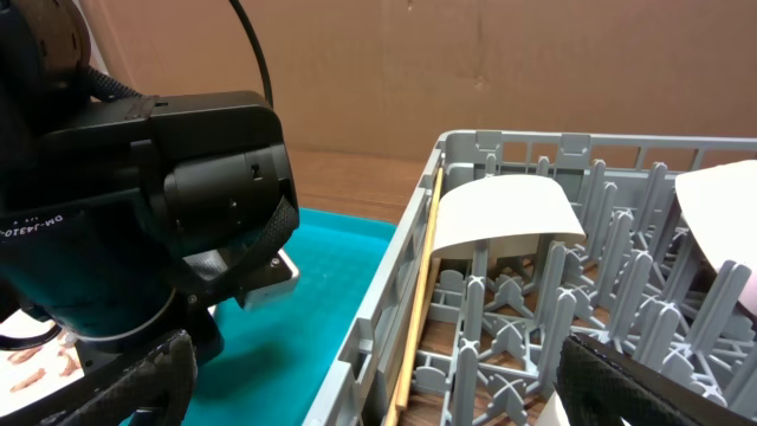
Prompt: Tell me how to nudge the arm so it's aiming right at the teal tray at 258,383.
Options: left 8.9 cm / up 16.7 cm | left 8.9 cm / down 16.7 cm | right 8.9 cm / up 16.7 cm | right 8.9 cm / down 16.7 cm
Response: left 8.9 cm / down 16.7 cm

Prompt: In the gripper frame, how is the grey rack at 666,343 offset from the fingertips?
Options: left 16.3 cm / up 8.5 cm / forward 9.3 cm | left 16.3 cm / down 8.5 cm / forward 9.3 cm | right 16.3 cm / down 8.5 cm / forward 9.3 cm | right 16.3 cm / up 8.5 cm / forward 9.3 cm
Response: right 16.3 cm / down 8.5 cm / forward 9.3 cm

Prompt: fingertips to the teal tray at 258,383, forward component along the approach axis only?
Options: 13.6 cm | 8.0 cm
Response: 13.6 cm

